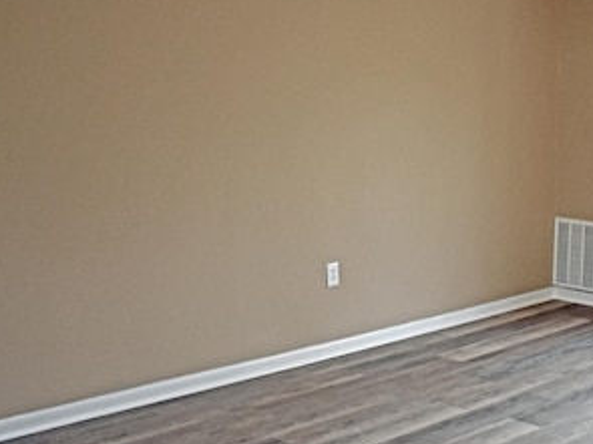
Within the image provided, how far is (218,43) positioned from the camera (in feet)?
15.1

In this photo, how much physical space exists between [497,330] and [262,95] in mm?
1973

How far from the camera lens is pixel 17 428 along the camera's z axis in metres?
4.18

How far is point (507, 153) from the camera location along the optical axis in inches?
237

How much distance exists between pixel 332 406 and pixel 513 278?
2.11 m

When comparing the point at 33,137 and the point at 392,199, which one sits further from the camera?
the point at 392,199

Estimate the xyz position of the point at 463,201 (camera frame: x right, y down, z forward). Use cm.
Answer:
(96, -12, 580)

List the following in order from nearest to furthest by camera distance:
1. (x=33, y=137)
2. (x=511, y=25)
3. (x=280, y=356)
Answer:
(x=33, y=137)
(x=280, y=356)
(x=511, y=25)

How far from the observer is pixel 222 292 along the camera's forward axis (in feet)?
15.6

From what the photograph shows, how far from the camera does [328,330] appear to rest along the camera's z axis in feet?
17.1

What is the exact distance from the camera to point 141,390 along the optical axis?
4514 mm

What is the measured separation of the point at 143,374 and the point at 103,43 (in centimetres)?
143

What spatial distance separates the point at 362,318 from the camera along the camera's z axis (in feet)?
17.6

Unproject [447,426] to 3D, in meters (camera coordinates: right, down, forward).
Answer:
(0.63, 0.85, 4.21)

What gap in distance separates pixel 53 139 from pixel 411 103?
2.06m

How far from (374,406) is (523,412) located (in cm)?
65

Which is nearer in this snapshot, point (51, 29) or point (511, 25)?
point (51, 29)

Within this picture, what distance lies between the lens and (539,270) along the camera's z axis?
6326mm

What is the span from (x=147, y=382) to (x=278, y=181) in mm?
1108

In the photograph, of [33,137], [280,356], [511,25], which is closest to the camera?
[33,137]

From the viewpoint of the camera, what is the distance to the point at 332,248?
5167 mm

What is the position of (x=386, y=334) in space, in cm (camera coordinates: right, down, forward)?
(49, 60, 545)

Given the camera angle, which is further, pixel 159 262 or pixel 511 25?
pixel 511 25
